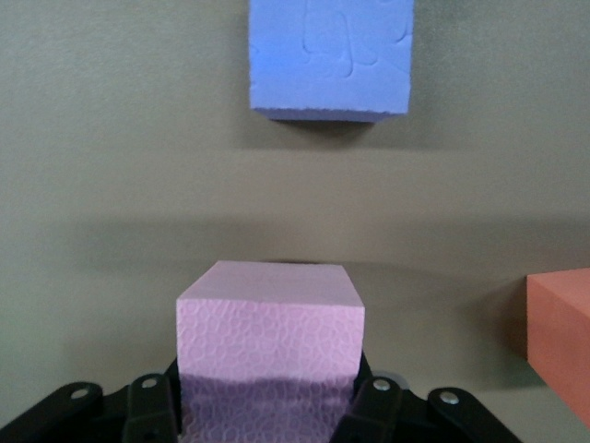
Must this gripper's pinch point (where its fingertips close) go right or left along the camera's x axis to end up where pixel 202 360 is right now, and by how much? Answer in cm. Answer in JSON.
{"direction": "left", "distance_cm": 2.1}

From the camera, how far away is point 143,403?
10.2 centimetres

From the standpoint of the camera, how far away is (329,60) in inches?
5.03

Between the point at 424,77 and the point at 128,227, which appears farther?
the point at 128,227

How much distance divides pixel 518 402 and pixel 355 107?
21.3 centimetres

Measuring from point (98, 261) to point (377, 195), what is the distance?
167mm

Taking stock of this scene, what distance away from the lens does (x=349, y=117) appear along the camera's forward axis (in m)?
0.154

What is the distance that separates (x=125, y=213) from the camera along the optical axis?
203 mm

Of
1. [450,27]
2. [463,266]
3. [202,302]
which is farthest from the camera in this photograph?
[463,266]

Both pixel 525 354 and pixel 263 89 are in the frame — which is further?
pixel 525 354

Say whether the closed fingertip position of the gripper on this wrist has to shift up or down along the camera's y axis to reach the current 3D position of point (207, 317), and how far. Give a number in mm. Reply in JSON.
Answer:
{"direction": "up", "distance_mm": 33}

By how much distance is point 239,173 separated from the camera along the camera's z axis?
0.195 m

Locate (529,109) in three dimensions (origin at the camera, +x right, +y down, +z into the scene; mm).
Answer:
(119, -60, 182)

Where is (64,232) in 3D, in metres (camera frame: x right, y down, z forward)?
(-0.137, 0.004, 0.208)

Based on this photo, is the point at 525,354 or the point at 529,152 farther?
the point at 525,354

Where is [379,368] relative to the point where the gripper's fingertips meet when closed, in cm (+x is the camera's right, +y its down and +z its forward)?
(6.0, 2.5, 5.2)

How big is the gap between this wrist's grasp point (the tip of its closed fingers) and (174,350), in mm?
89

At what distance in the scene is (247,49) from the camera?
0.181 m

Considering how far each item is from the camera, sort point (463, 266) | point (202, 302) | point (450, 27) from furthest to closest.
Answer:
point (463, 266)
point (450, 27)
point (202, 302)

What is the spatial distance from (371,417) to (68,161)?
201 mm

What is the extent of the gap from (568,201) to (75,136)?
0.892 feet

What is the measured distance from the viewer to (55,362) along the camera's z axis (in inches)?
9.00

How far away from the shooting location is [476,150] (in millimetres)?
188

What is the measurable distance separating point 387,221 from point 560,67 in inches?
4.49

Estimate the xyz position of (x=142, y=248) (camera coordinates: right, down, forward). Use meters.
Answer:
(-0.091, 0.014, 0.208)

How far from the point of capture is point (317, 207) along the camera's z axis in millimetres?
196

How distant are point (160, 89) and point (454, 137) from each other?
15.6cm
